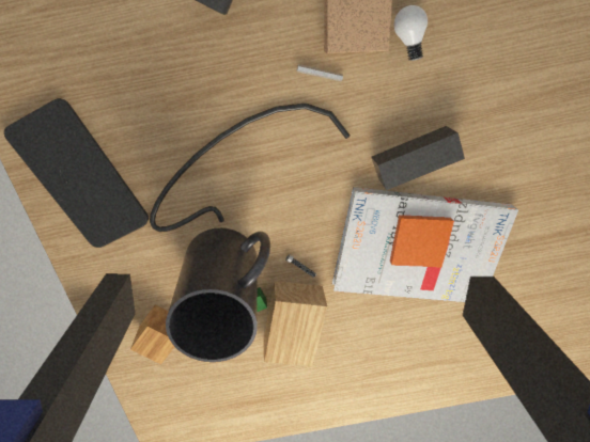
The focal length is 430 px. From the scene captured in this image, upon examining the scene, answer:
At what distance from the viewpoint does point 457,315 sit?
0.538 metres

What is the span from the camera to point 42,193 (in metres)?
0.426

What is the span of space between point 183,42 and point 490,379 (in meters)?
0.559

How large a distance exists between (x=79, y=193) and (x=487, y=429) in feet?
5.971

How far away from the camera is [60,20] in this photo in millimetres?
359

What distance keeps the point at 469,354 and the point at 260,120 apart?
40.5 cm

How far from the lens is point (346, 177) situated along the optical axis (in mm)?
446

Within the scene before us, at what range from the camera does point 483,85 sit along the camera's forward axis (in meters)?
0.416

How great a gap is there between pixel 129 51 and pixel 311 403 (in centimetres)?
47.9

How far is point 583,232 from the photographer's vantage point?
0.499 meters

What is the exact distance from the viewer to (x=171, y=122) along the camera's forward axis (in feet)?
1.331

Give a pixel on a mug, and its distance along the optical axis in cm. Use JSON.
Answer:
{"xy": [216, 314], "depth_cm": 44.8}

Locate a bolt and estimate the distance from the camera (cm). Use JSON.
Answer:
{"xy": [299, 265], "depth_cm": 48.0}

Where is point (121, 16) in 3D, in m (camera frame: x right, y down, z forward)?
(-0.152, -0.179, 0.362)

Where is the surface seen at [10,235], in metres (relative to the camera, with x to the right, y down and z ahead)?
(-0.821, 0.040, 1.206)

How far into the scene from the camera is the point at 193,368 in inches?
21.37

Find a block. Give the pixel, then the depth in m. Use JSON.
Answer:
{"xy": [418, 157], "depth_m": 0.413}

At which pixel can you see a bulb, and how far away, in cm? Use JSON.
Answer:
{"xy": [412, 30], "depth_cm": 36.3}
